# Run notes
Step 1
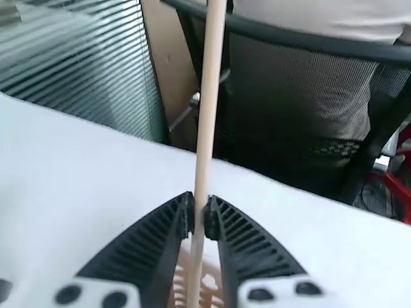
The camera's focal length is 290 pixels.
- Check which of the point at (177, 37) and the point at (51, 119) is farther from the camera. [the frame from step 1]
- It's the point at (177, 37).
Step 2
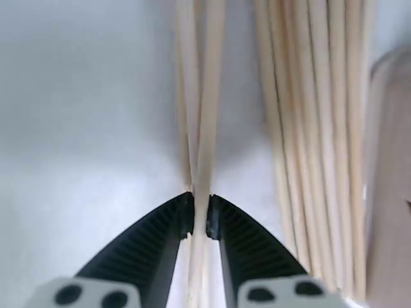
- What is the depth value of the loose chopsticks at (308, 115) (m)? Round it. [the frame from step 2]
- Depth: 0.13 m.
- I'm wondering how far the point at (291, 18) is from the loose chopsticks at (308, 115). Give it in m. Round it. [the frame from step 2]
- I'd say 0.04 m.
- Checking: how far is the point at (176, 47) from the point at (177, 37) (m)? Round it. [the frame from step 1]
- Roughly 0.04 m in a straight line.
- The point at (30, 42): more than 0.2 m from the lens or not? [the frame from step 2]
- No
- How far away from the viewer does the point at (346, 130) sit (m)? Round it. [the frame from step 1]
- Roughly 0.62 m from the viewpoint.
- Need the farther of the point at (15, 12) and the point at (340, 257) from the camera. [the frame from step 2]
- The point at (340, 257), by depth.
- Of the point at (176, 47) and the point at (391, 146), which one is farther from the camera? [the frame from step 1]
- The point at (176, 47) is more distant.
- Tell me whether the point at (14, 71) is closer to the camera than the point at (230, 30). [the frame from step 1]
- No
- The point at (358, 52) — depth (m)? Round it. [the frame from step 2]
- About 0.13 m from the camera.
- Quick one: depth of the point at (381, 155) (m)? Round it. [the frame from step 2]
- The camera is 0.14 m from the point at (381, 155).
